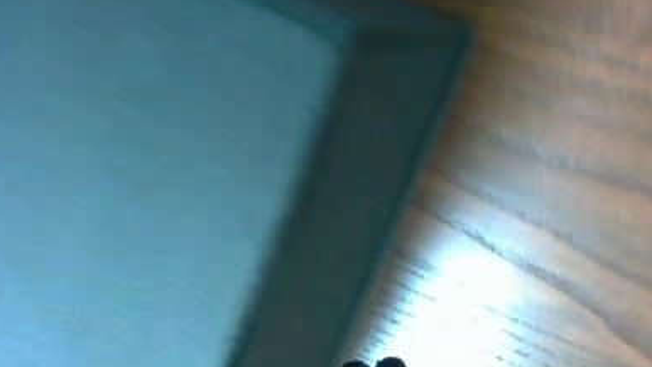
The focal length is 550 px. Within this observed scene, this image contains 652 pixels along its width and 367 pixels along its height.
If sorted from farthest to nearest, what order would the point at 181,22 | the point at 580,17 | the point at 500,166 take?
the point at 500,166 > the point at 580,17 > the point at 181,22

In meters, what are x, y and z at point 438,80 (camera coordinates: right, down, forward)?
(0.034, -0.031, 0.164)

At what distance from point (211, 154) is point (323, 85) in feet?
0.111

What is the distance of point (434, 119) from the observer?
0.175 m

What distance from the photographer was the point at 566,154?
159 millimetres

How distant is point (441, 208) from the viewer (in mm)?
184

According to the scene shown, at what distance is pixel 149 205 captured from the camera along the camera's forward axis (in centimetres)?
14.4

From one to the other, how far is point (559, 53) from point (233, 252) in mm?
106

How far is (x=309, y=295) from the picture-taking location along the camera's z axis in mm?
163

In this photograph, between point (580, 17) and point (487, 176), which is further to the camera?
point (487, 176)

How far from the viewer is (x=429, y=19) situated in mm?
159

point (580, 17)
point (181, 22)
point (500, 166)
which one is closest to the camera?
point (181, 22)

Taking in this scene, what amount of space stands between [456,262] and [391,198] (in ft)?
0.107

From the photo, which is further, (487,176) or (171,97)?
(487,176)

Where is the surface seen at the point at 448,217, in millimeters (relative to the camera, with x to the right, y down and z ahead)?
(42, 12, 184)

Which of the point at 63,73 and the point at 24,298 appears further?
the point at 24,298

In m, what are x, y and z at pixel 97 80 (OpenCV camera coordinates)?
(-0.057, -0.026, 0.143)

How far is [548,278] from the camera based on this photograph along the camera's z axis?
17.1 cm

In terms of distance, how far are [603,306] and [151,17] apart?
152mm

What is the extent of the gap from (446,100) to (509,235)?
48 millimetres

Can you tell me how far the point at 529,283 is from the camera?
6.88 inches

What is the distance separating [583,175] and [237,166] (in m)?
0.101

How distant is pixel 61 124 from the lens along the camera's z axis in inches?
5.97
